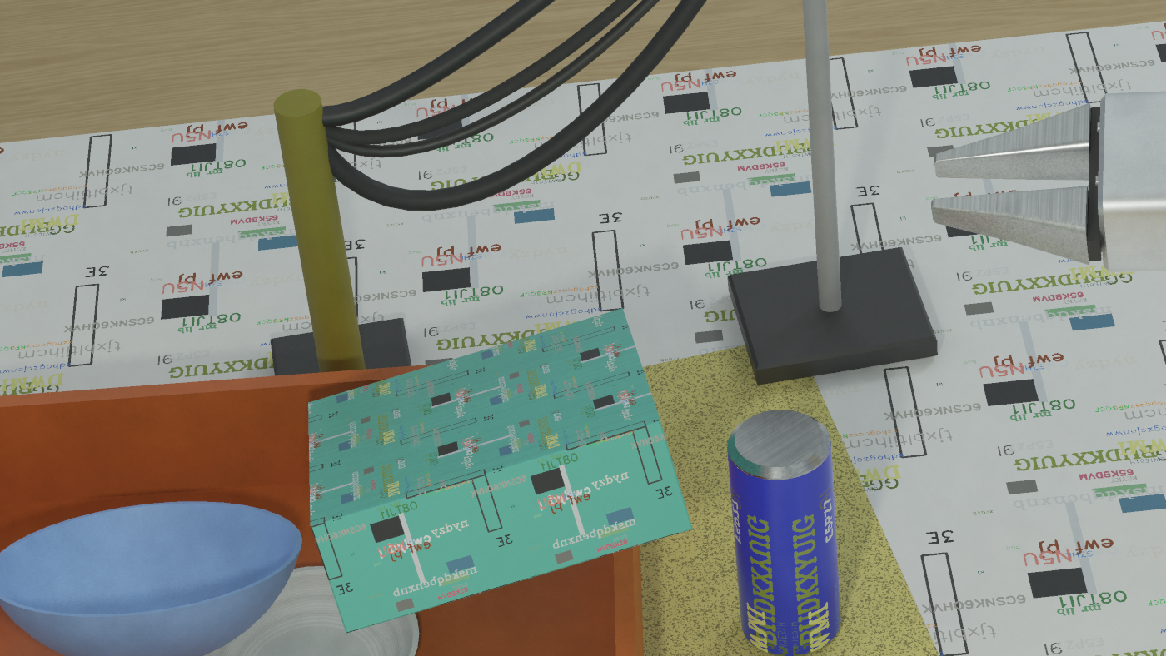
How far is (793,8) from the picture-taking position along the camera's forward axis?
12.201 feet

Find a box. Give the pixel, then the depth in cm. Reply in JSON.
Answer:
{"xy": [489, 471], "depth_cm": 165.7}

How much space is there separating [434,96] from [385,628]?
1863 millimetres

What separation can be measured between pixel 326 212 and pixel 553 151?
131mm

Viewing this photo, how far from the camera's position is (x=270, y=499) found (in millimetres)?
1937

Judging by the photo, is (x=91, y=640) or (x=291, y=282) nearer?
(x=91, y=640)

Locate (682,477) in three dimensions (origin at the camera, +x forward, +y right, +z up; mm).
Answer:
(1925, 56, -84)

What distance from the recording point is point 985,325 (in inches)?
79.07

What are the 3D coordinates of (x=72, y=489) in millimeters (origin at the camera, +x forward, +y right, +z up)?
(1947, -291, -92)

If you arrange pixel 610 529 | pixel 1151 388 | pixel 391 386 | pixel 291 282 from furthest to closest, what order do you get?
pixel 291 282 > pixel 1151 388 > pixel 391 386 > pixel 610 529

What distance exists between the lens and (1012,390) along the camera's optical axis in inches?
77.16

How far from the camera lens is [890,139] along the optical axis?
2161 mm

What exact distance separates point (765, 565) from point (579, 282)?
359 mm

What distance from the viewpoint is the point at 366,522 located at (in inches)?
65.25

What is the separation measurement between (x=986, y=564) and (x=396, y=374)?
0.343 m

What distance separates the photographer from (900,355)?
1.983m

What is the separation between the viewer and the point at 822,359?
1.976m

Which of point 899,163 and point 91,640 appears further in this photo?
point 899,163
